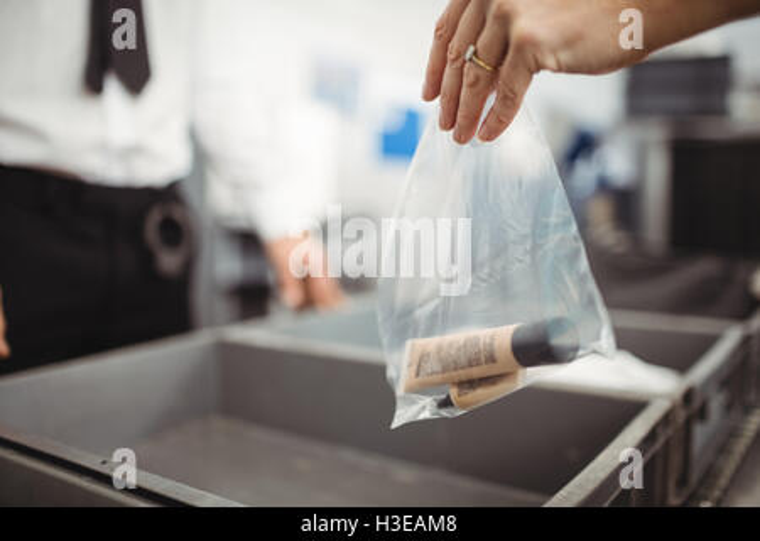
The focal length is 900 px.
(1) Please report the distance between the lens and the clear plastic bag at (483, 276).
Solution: 588 millimeters
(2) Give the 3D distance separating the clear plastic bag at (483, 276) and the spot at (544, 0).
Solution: 178 millimeters
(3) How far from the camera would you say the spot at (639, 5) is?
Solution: 520 millimeters
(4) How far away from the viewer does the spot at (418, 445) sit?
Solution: 770 millimeters
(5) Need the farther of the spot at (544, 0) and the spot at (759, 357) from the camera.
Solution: the spot at (759, 357)
